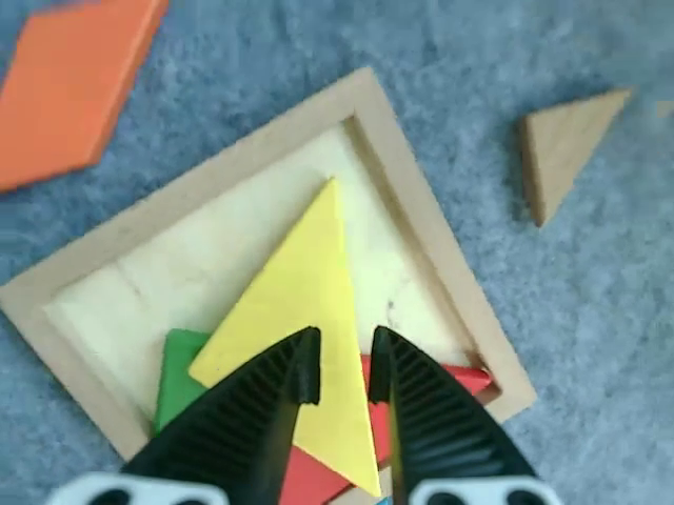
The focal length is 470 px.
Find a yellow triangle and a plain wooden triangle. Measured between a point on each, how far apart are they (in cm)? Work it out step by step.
Yellow triangle: pixel (306, 295), depth ~ 13.5 cm
Plain wooden triangle: pixel (558, 142), depth ~ 13.8 cm
Offset in the image plane ~ 8.5 cm
Depth offset = 13.8 - 13.5 = 0.3 cm
Distance = sqrt(offset in the image plane**2 + depth offset**2) = sqrt(8.5**2 + 0.3**2) = 8.5 cm
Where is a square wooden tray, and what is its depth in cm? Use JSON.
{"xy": [410, 200], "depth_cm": 13.6}
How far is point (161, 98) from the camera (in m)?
0.129
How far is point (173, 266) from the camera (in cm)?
13.7
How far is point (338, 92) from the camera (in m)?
0.127
